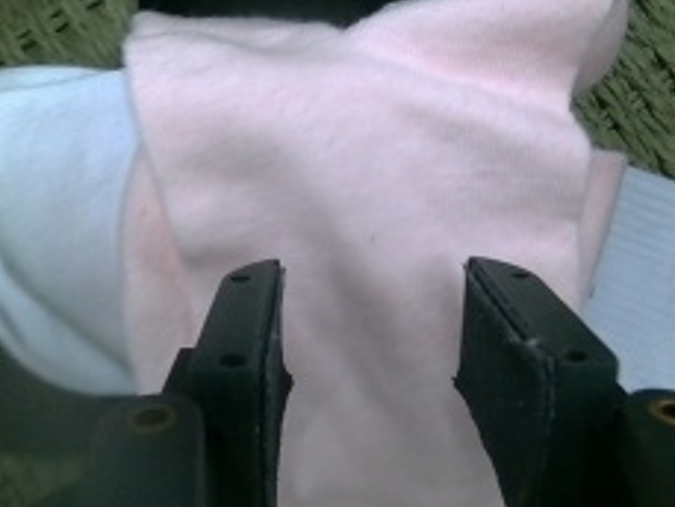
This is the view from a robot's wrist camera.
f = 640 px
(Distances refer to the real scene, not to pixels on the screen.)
1. Quick check: how far is the point at (22, 4) from the point at (375, 296)? Reply in plain English.
About 15.0 centimeters.
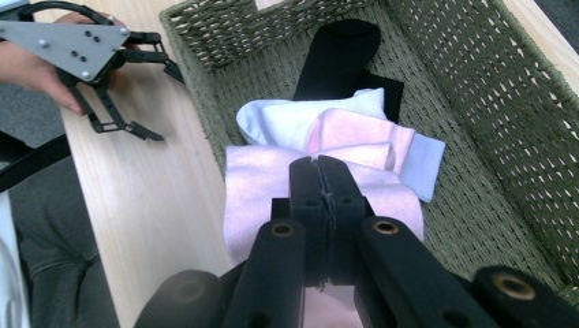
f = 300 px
2. Quick check: how far is the point at (508, 89) from the point at (309, 138)? Reply in plain English.
About 18.3 centimeters.
